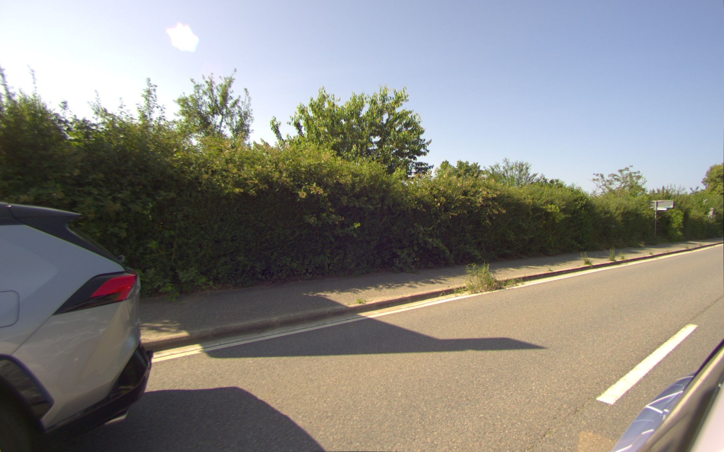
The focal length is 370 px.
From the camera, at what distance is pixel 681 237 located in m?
35.0

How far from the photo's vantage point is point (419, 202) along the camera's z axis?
11.6m

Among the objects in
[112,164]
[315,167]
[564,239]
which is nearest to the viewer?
[112,164]

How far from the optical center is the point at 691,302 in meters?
7.26

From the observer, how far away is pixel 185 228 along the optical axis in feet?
24.8

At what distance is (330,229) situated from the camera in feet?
31.1

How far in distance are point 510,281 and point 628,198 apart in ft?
79.3

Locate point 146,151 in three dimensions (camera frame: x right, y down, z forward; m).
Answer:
(-4.28, -1.36, 7.59)

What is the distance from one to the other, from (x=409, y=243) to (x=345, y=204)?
2768mm

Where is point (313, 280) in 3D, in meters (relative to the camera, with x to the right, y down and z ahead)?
(-1.05, 1.34, 8.88)

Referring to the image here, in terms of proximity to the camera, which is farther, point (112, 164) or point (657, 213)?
point (657, 213)

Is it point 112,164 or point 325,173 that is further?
point 325,173

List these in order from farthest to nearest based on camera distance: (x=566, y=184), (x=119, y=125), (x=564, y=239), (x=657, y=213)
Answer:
(x=657, y=213)
(x=566, y=184)
(x=564, y=239)
(x=119, y=125)

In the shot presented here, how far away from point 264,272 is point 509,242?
1047 centimetres

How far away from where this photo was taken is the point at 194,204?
24.7 feet

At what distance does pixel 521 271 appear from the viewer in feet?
37.6

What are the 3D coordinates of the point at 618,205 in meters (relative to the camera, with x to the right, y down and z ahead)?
(16.37, -0.99, 23.45)

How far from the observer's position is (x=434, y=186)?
41.1 feet

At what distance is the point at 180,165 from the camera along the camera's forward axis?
298 inches

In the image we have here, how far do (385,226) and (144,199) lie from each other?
611cm

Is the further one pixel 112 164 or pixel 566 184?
pixel 566 184

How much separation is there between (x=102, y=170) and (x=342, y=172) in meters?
5.19

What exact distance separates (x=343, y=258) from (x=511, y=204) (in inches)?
341
